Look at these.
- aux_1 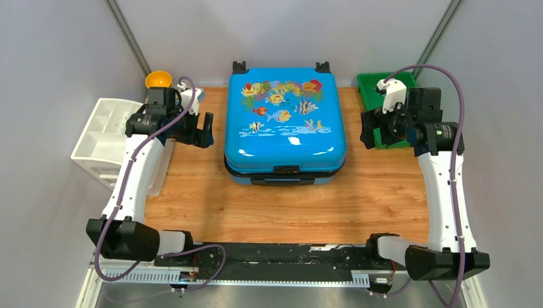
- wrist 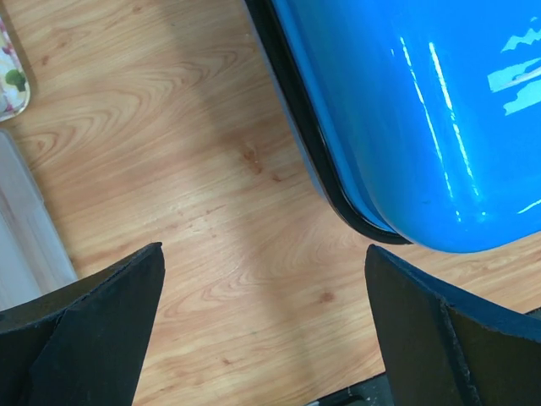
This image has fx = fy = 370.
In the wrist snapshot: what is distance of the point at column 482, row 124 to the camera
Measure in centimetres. 16.0
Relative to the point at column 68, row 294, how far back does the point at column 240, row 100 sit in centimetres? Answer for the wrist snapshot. 26.8
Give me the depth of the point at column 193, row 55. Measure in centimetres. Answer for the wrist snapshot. 34.5
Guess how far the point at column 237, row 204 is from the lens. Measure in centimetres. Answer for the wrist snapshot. 37.3
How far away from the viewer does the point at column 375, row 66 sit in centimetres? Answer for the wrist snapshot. 16.1
